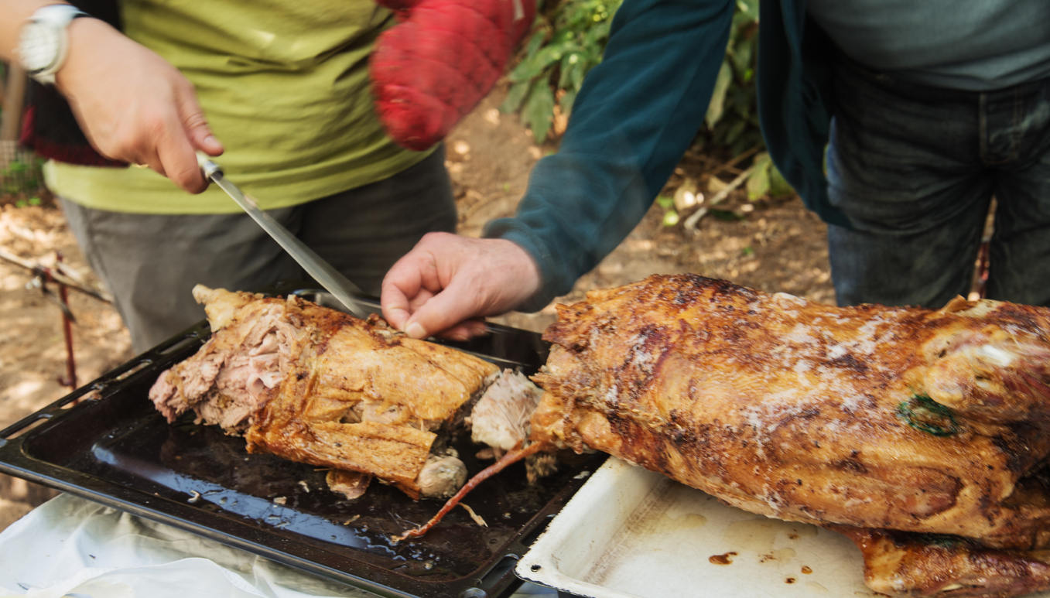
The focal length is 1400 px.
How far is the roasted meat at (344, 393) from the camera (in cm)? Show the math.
Endpoints: (192, 290), (496, 373)
Real span: about 24.9 cm
Span in pixels = sqrt((496 - 192)^2 + (373 - 290)^2) = 315 px
Distance = focal length * real span / span in pixels = 1400 * 24.9 / 315 = 110.7 cm
